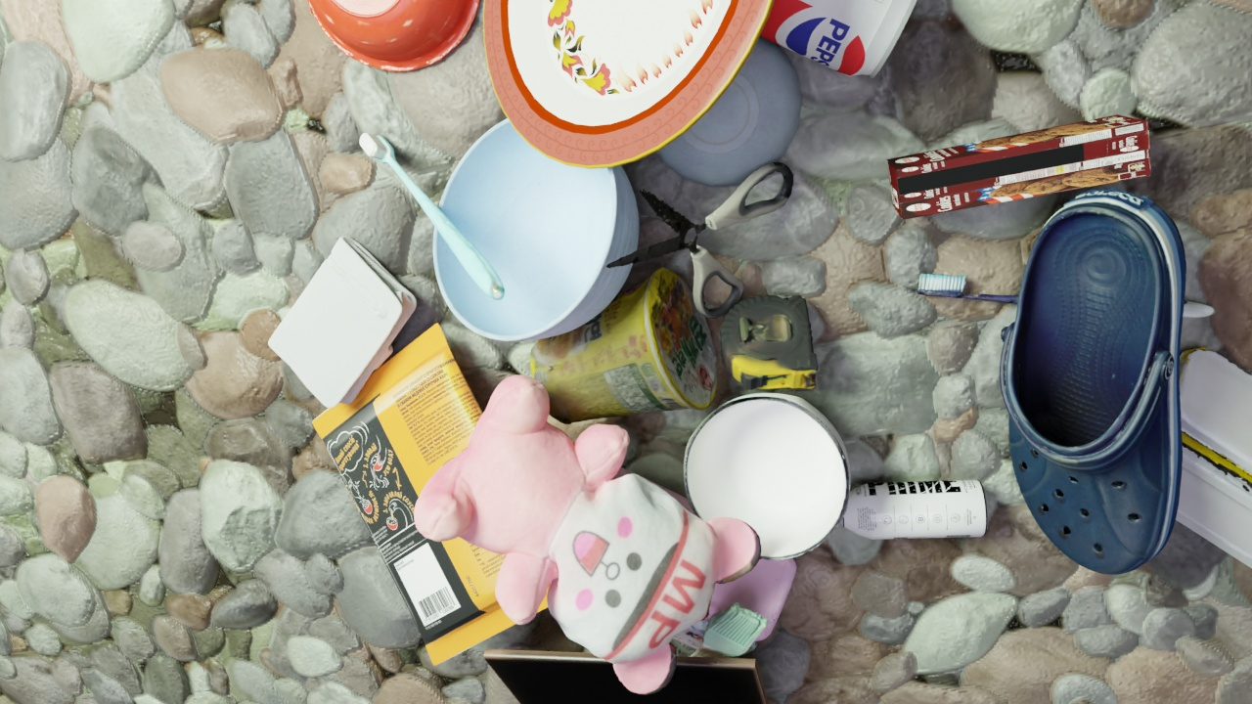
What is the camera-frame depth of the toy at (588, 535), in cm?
59.9
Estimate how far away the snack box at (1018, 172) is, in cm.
55.9
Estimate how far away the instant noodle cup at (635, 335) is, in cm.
62.8
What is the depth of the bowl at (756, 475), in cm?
63.6
